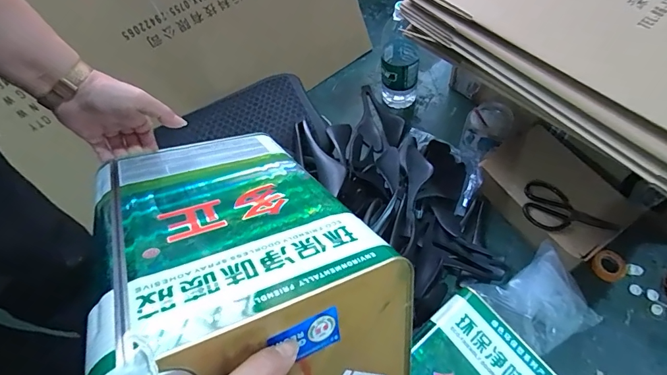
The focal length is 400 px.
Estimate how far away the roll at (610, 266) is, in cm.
85.0
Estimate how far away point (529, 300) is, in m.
0.75
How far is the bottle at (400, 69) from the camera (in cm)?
114.1
